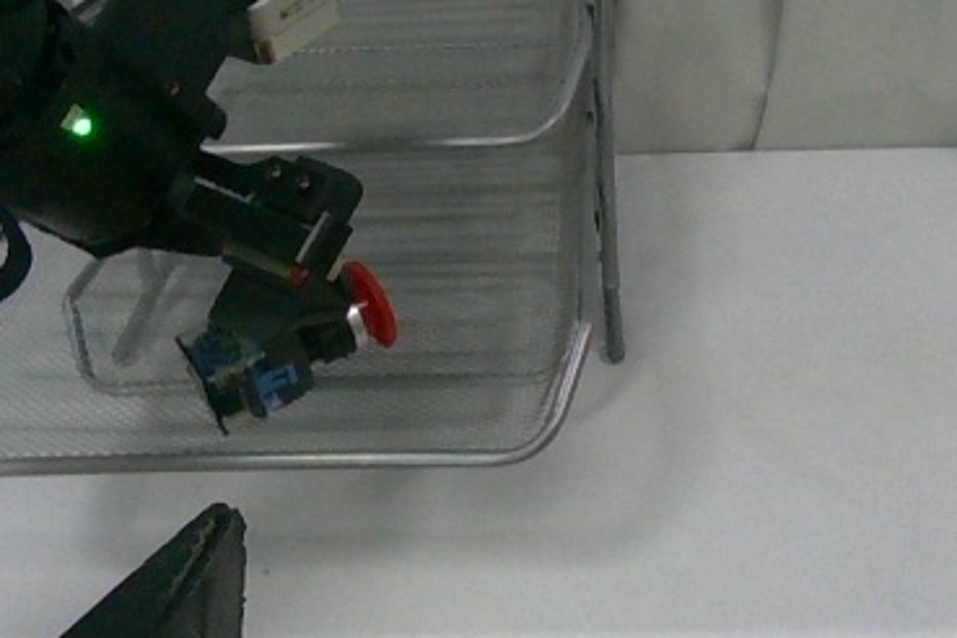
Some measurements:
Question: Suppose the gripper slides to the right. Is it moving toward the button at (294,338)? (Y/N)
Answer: N.

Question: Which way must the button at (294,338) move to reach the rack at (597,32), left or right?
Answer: Right.

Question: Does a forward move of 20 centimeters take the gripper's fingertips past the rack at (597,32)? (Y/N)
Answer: N.

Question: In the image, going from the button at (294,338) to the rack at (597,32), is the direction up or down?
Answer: Up.

